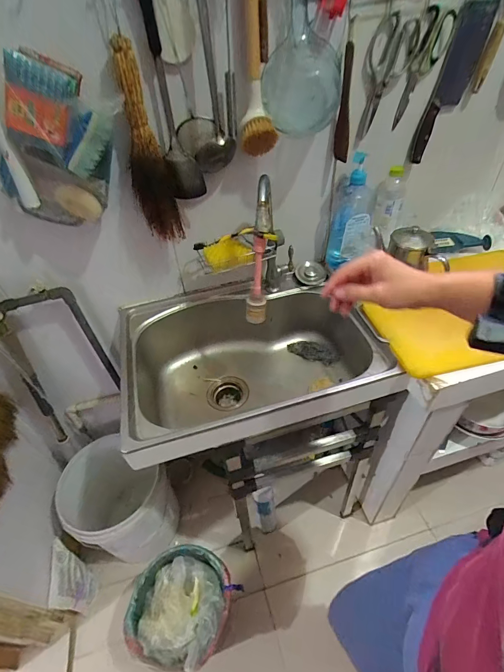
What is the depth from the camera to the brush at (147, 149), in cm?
64.6
